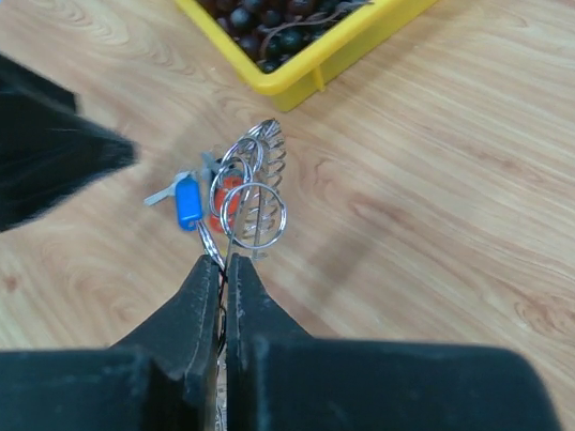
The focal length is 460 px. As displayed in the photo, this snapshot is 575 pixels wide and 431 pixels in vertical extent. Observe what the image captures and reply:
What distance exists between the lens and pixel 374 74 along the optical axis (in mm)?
400

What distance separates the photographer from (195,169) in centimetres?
40.2

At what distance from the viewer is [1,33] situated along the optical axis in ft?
1.756

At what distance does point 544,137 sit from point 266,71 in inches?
8.20

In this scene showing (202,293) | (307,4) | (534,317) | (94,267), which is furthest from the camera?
(94,267)

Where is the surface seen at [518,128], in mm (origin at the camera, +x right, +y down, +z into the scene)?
(166, -63, 358)

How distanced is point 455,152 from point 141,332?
32.3 centimetres

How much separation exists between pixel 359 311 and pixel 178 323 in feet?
0.852

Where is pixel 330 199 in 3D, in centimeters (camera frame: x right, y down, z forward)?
(3.2, -1.3, 36.7)

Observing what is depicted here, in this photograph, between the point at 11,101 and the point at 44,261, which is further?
the point at 44,261

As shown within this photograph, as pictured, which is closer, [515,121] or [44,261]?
[515,121]

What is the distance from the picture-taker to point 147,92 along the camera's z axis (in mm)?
448

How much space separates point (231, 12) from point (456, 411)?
16.22 inches

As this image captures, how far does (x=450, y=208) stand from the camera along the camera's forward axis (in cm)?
34.7

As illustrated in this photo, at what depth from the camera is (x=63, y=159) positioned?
0.701ft

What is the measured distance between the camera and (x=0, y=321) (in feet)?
1.268

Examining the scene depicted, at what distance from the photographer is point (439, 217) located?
34.6cm
